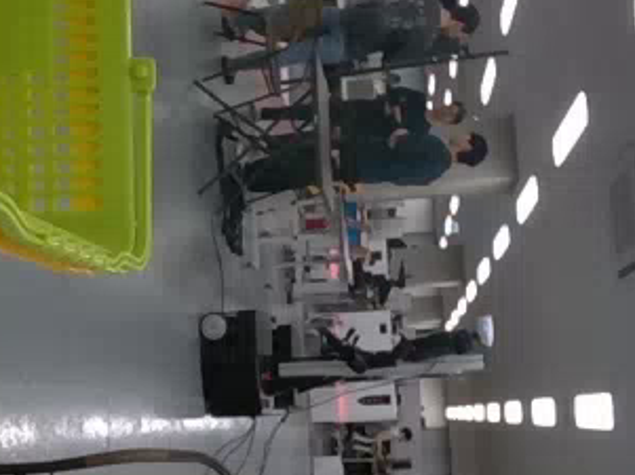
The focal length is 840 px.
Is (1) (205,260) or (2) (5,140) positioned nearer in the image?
(2) (5,140)

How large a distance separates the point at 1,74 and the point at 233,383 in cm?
405.3

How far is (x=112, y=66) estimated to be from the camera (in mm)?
547

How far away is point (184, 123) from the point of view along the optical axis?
465.7 cm

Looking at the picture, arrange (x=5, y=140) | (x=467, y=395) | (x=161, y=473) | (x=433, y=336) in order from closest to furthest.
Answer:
(x=5, y=140) → (x=161, y=473) → (x=433, y=336) → (x=467, y=395)

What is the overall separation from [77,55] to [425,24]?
5.44 metres

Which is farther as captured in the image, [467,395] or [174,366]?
[467,395]

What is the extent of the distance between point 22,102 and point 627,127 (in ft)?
18.22

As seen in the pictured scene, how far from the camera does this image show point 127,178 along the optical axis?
533mm

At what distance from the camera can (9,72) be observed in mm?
545

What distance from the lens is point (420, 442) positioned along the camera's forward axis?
8.49 meters

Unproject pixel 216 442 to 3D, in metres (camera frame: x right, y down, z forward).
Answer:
(-0.593, 1.198, 4.738)

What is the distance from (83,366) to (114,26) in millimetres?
2430

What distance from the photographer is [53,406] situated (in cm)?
252.3

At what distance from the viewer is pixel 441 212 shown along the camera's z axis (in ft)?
27.30

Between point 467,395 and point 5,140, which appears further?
point 467,395

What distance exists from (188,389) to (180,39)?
1.96 metres

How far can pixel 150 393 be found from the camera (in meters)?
3.55

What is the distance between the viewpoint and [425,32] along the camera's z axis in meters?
5.78

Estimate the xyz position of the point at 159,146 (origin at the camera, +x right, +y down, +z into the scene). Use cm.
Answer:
(-78.6, -44.3, 411.2)

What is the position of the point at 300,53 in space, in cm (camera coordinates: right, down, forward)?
(-13.0, -122.2, 575.8)

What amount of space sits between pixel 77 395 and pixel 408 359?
2284 millimetres

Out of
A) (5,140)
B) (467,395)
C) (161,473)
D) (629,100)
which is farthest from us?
(467,395)
